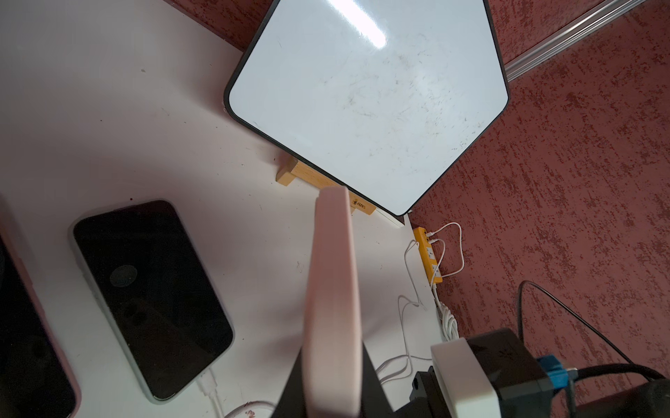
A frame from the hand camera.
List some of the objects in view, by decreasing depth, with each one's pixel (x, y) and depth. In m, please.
- yellow power strip: [427, 255]; 0.685 m
- small whiteboard: [381, 98]; 0.329 m
- wooden stand: [294, 168]; 0.320 m
- white cable: [206, 382]; 0.208 m
- black smartphone: [146, 274]; 0.197 m

